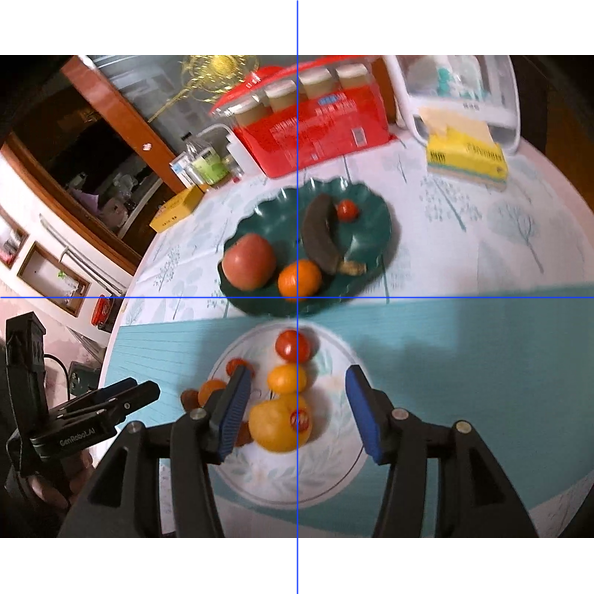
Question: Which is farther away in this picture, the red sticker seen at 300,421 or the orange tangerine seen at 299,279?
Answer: The orange tangerine

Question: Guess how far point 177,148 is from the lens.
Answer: 51.4 centimetres

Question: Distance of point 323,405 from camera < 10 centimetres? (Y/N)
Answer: N

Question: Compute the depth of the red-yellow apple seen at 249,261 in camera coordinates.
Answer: 24.9 centimetres

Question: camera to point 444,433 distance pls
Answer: 6.6 centimetres

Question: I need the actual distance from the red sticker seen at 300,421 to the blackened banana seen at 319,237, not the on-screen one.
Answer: 18.6 centimetres

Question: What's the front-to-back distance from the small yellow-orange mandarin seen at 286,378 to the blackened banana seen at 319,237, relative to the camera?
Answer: 4.8 centimetres

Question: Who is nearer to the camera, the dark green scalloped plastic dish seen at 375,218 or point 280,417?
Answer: Point 280,417

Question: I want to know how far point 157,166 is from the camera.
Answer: 55.6 centimetres

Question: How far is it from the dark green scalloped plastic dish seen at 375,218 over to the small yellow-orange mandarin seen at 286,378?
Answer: 20.8 centimetres

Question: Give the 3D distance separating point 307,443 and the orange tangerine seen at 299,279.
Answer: 15.6 centimetres

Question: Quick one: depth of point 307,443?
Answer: 18.4 centimetres

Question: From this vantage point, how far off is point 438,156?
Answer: 23.2 centimetres

